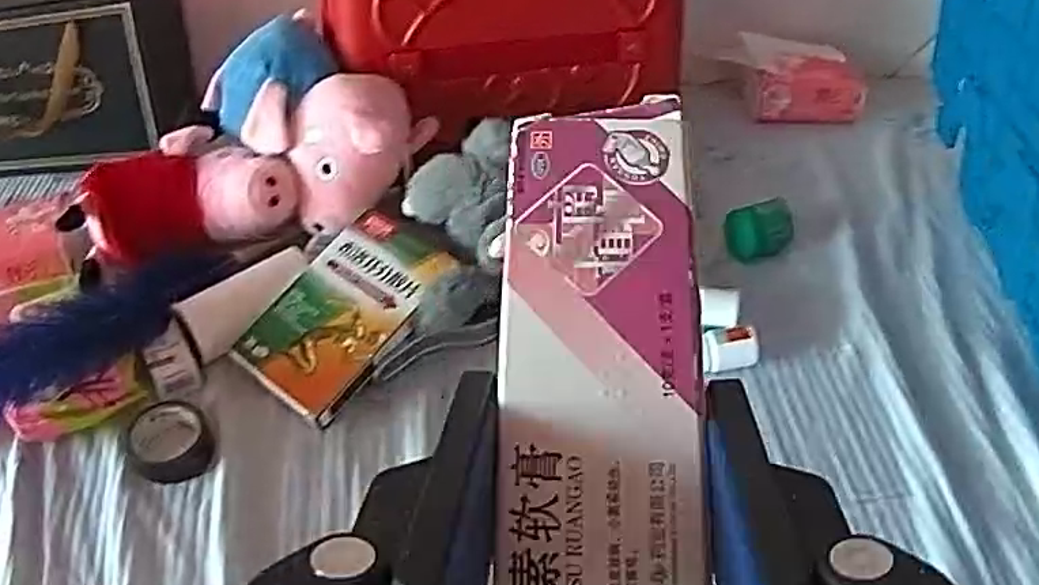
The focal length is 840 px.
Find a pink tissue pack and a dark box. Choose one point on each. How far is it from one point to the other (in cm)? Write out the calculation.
Pink tissue pack: at (798, 83), depth ~ 80.8 cm
Dark box: at (60, 71), depth ~ 64.6 cm
Difference across the image ~ 68.9 cm
Depth difference = 80.8 - 64.6 = 16.2 cm
Distance = sqrt(difference across the image**2 + depth difference**2) = sqrt(68.9**2 + 16.2**2) = 70.8 cm
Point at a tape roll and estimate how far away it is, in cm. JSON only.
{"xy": [173, 441], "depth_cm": 43.9}
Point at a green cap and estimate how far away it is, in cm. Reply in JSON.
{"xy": [758, 227], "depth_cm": 61.8}
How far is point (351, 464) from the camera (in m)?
0.454
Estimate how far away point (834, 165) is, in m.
0.758
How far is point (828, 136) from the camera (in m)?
0.803
